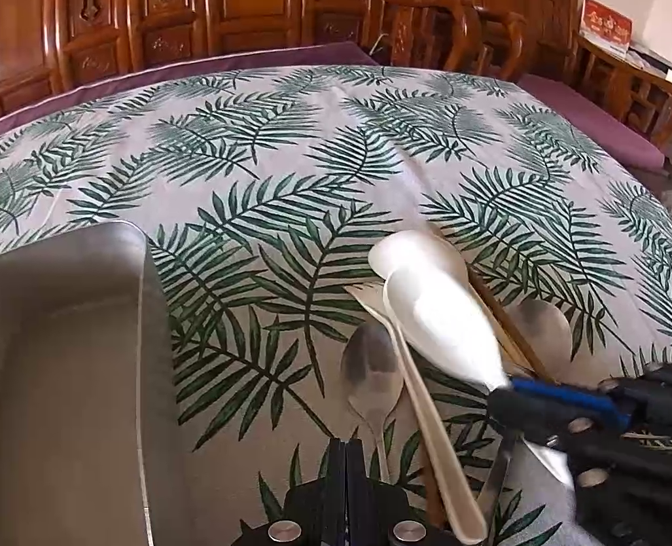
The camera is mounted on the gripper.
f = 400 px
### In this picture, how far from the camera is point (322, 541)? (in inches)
About 2.8 inches from the camera.

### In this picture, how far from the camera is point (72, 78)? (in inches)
About 35.6 inches from the camera.

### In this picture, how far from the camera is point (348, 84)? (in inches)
About 19.2 inches from the camera.

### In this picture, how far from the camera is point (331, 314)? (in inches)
About 8.4 inches from the camera.

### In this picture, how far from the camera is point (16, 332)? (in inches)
About 7.1 inches from the camera.

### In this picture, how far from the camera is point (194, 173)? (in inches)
About 12.1 inches from the camera.

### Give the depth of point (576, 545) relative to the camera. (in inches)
The depth is 5.0 inches.

